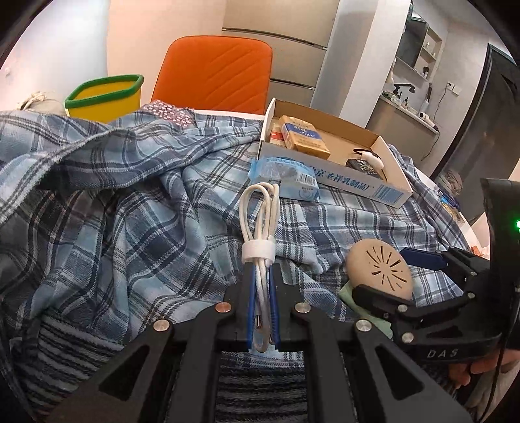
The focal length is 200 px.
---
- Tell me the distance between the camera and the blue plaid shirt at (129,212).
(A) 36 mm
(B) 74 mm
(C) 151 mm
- C
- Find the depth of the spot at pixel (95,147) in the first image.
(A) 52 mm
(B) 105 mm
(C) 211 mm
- B
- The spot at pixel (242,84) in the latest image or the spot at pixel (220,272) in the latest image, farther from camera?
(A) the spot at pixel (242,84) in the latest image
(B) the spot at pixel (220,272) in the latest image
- A
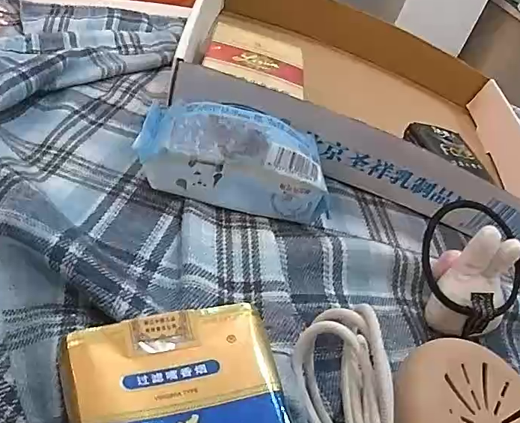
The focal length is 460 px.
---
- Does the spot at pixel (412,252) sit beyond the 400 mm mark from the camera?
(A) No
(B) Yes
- A
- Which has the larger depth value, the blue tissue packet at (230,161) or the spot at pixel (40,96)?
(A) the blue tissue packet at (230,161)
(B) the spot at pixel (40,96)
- B
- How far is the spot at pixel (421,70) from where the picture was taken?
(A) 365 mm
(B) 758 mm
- A
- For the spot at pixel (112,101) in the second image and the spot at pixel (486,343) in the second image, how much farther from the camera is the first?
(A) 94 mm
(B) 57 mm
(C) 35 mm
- C
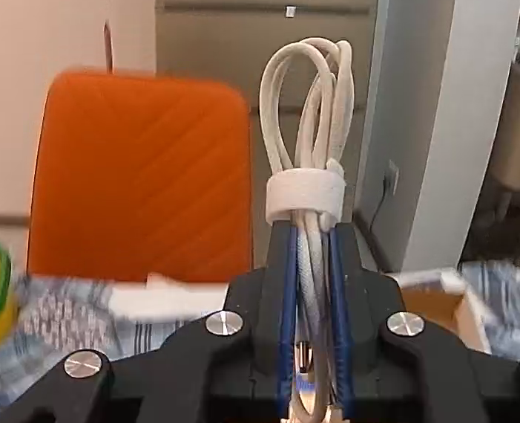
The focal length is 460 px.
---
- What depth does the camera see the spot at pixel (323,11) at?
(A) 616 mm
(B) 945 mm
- B
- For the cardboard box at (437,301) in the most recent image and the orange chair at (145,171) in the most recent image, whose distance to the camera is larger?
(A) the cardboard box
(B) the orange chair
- B
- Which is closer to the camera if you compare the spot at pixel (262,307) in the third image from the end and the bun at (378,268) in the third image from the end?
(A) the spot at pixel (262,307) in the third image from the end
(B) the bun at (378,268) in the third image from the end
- A
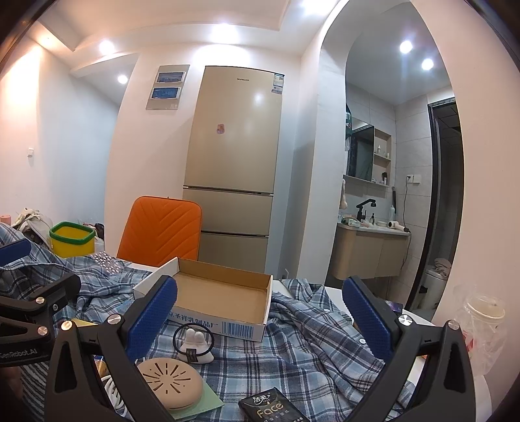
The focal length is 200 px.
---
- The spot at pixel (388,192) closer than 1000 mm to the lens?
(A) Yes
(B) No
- B
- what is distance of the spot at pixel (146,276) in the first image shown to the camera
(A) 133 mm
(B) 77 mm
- A
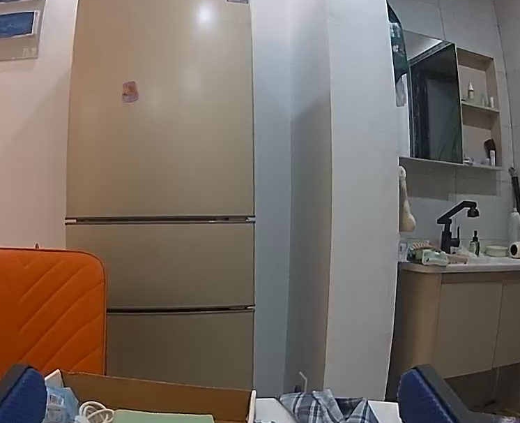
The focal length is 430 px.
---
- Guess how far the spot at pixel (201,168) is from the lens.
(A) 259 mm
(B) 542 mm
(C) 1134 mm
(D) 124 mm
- C
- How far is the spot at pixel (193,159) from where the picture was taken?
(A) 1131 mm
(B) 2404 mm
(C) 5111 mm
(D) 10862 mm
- A
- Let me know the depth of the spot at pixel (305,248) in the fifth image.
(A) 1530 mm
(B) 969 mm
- A
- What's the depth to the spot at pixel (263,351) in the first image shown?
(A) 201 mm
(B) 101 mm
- B
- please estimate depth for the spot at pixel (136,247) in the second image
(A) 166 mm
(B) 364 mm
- A
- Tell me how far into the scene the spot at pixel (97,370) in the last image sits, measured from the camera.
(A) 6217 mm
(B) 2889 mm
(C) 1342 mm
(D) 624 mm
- D
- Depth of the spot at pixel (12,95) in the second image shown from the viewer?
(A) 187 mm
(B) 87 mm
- A
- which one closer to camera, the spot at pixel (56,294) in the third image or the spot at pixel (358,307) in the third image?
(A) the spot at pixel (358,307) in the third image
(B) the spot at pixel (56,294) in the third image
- A
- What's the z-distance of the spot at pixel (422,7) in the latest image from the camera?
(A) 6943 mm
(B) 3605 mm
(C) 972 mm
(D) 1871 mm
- D
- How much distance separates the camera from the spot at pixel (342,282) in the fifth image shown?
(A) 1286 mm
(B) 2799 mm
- A
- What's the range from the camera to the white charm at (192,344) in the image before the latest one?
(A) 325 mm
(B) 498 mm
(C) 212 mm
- C
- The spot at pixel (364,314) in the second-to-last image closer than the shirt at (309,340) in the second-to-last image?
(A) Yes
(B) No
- A
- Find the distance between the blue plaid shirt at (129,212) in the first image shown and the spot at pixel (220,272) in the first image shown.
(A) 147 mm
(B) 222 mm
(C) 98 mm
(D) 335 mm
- C
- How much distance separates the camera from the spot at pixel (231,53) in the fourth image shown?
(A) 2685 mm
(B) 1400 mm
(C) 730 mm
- B
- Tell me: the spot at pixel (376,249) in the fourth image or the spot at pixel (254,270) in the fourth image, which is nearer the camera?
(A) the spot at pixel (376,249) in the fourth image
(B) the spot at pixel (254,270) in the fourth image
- B
